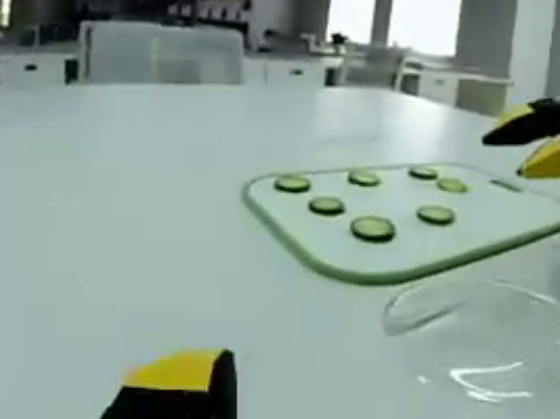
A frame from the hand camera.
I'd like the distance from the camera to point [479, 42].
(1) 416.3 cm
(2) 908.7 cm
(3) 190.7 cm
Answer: (1)
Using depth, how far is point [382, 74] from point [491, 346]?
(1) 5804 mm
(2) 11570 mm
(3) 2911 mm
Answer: (3)
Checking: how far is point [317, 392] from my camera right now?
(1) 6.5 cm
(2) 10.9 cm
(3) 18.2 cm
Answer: (3)
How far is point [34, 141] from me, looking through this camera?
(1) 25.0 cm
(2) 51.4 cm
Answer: (2)
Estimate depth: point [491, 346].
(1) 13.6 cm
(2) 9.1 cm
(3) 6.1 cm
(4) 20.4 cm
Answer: (4)
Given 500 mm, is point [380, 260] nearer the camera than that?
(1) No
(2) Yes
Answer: (2)
